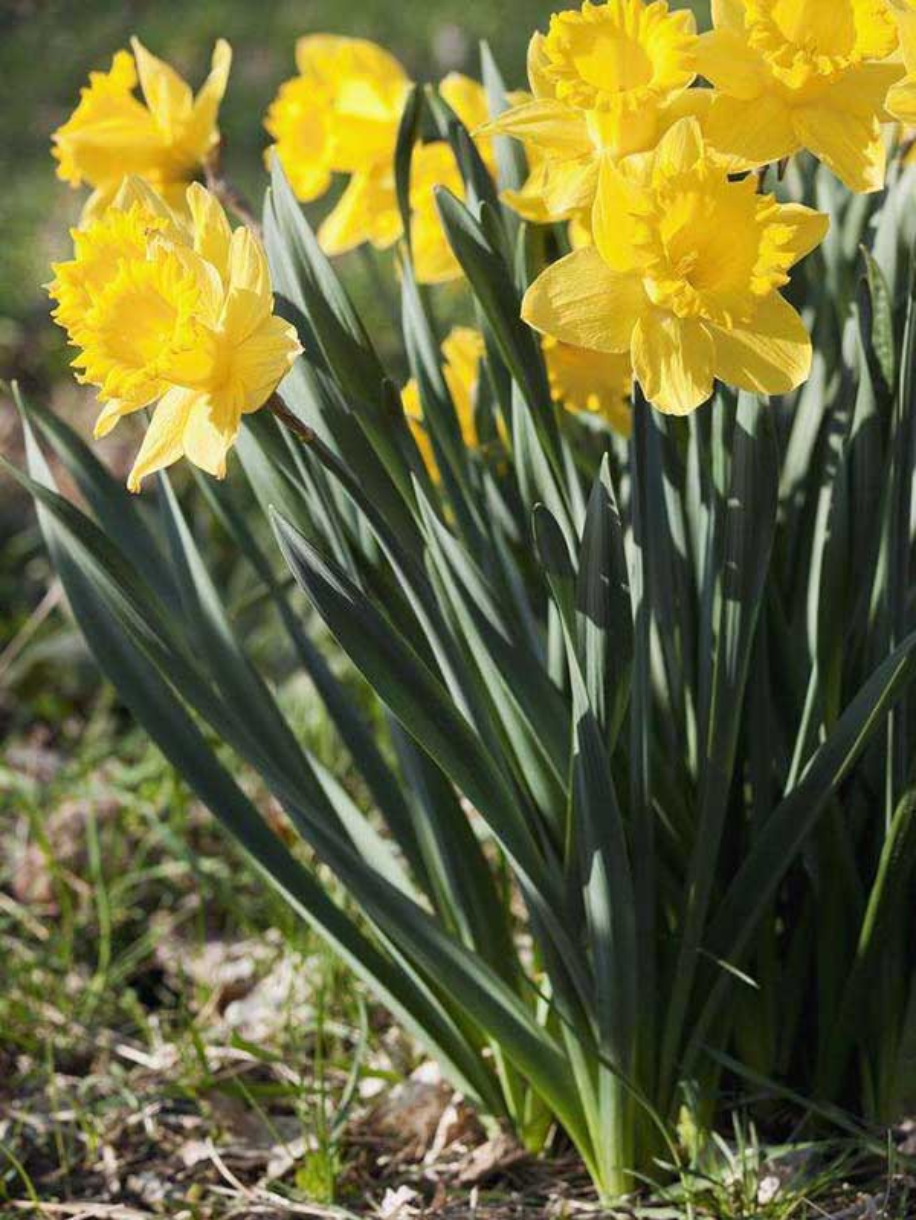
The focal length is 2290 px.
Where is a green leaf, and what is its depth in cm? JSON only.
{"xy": [603, 608], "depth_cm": 76.1}
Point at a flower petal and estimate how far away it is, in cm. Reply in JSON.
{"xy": [585, 303], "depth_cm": 72.7}
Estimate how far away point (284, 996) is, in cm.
110.2
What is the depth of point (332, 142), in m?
0.944
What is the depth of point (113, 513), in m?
0.866
